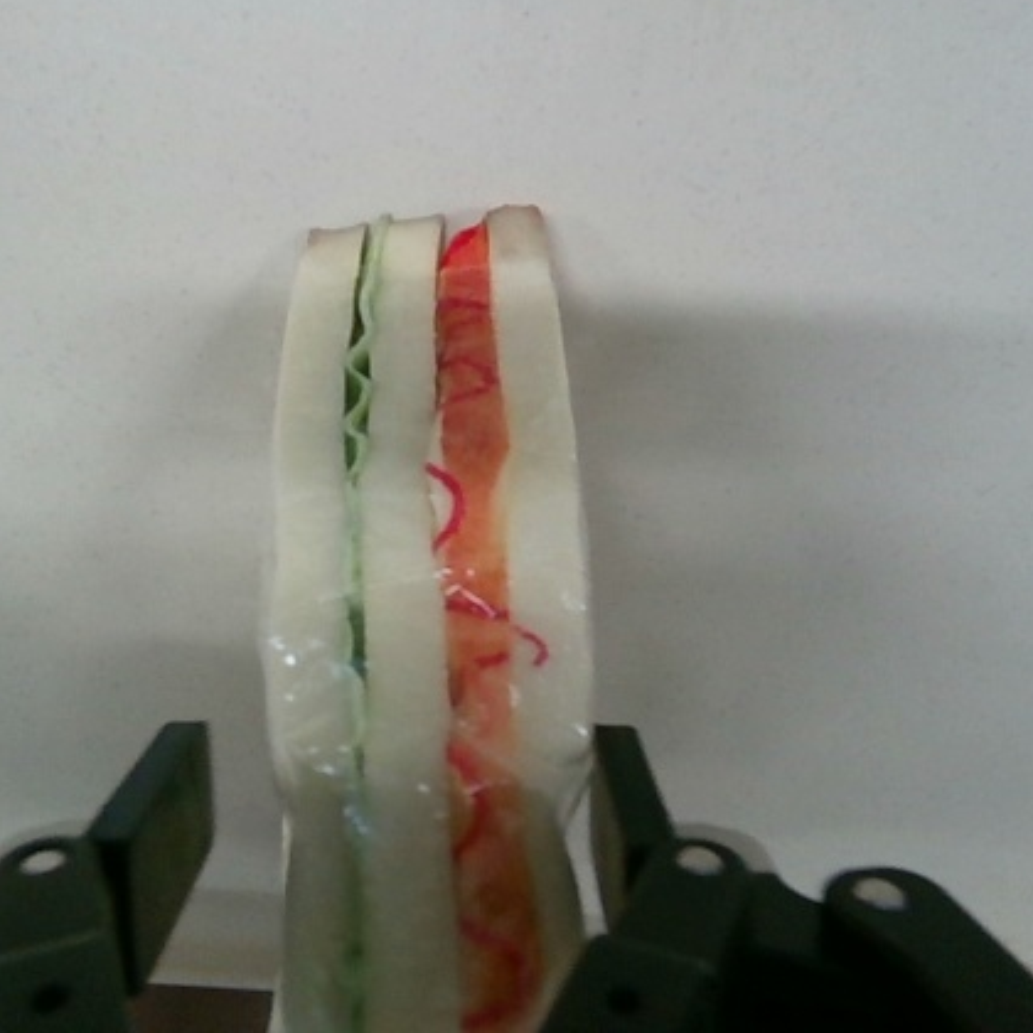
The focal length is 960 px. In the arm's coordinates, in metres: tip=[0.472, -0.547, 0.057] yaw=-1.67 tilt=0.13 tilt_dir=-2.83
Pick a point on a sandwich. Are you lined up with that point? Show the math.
Sandwich: pixel (419, 689)
Going straight down, the gripper lands at: (405, 761)
Error right in the picture ≈ 0.003 m
Error up in the picture ≈ 0.026 m
Picture right, in the arm's axes = (cos(yaw), sin(yaw)) = (cos(-1.67), sin(-1.67)) = (-0.099, -0.995)
Picture up, in the arm's axes = (-sin(yaw), cos(yaw)) = (0.995, -0.099)
Move = error right × picture right + error up × picture up = 0.003 × (-0.099, -0.995) + 0.026 × (0.995, -0.099) = (0.026, -0.006) m
Goal = tip + move = (0.472, -0.547) + (0.026, -0.006) = (0.498, -0.553) m
Distance to move = √(0.026² + (-0.006)²) = 0.027 m
Lined up (within 0.02 m)? 0.027 ≥ 0.02, so no
